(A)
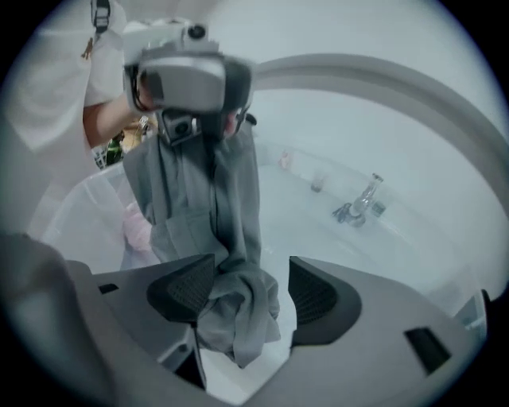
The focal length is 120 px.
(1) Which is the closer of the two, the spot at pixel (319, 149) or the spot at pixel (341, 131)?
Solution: The spot at pixel (341, 131)
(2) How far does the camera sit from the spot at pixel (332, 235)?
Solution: 44.4 cm
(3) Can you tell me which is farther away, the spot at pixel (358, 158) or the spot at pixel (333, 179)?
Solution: The spot at pixel (333, 179)
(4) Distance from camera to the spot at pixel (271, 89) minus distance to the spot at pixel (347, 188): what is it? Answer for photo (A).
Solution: 12.1 cm
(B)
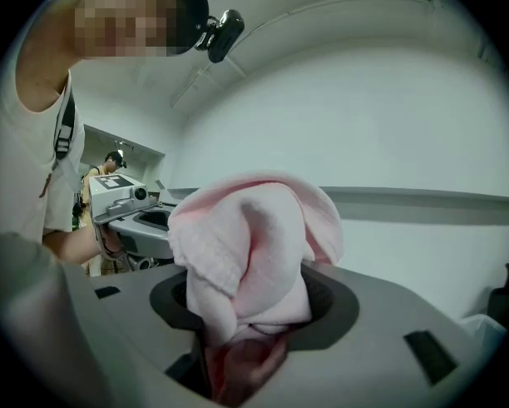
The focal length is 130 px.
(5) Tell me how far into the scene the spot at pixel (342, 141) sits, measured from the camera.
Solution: 55.8 cm
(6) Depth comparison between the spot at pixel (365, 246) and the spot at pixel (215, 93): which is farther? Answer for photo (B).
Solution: The spot at pixel (215, 93)
